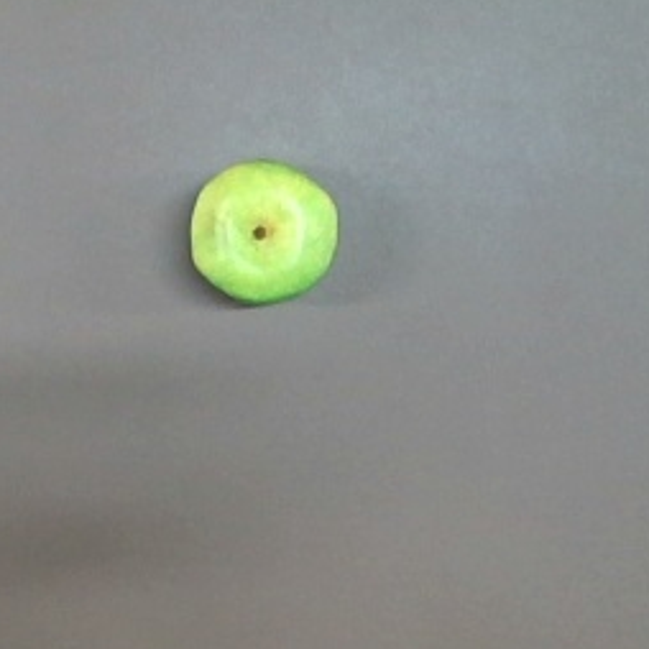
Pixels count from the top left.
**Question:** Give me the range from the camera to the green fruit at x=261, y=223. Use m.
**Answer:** 0.502 metres.

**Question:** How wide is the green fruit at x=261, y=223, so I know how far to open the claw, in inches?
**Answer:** 2.9 inches.

